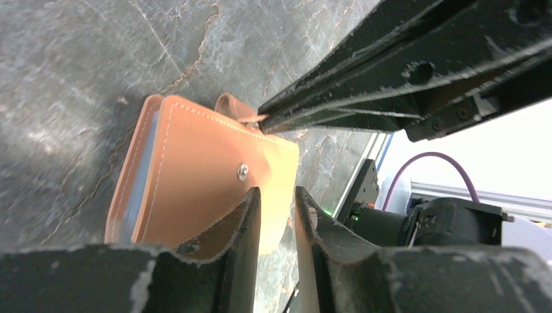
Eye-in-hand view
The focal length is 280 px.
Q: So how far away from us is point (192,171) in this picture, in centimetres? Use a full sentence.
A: In this image, the depth of point (192,171) is roughly 11.9cm.
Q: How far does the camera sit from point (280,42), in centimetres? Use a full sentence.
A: The camera sees point (280,42) at a depth of 20.7cm.
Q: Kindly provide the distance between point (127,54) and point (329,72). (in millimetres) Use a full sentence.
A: A string stretched from point (127,54) to point (329,72) would measure 88mm.
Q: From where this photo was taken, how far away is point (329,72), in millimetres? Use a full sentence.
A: Along the camera's viewing axis, point (329,72) is 121mm out.
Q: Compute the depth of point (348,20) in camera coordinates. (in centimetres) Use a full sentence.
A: Seen from the camera, point (348,20) lies at a depth of 30.1cm.
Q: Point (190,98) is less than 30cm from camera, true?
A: Yes.
